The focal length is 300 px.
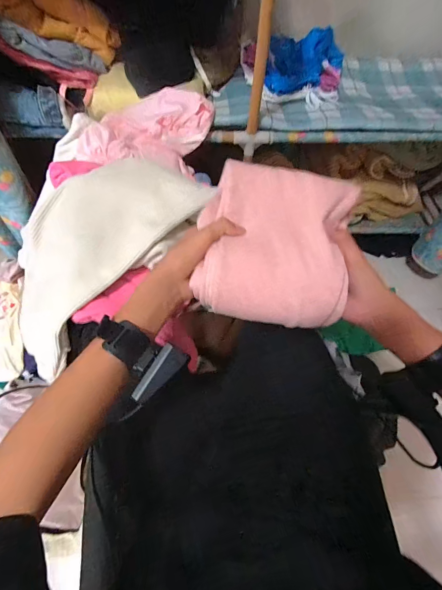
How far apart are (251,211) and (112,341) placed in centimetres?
21.9

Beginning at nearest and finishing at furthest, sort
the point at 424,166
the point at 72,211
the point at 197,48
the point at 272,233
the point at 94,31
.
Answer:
1. the point at 272,233
2. the point at 72,211
3. the point at 94,31
4. the point at 197,48
5. the point at 424,166

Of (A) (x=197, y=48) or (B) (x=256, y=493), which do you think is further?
(A) (x=197, y=48)

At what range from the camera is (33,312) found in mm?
610

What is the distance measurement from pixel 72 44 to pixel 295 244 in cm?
72.7

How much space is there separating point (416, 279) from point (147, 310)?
4.124 feet

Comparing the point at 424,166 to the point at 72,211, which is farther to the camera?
the point at 424,166

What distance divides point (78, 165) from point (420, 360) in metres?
0.66

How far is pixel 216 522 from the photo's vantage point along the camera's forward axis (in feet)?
1.11

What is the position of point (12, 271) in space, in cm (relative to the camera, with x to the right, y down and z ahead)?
(-58.7, -6.6, 83.7)

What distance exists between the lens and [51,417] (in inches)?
10.51

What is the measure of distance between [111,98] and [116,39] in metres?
0.13

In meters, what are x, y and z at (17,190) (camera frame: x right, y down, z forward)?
(-0.498, -0.256, 0.726)

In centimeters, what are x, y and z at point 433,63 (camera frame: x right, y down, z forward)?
(67.3, -73.3, 94.3)

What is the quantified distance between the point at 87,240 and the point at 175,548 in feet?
1.53

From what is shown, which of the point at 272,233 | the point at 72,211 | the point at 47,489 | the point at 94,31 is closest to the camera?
the point at 47,489

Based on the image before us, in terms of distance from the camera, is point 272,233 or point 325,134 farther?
point 325,134

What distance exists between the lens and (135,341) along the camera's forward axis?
1.020 feet

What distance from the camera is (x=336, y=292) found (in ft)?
1.06

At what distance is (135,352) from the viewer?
311mm

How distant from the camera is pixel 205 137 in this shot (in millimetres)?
731

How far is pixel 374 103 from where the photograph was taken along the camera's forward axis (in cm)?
85.6

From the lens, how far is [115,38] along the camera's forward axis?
2.308 ft
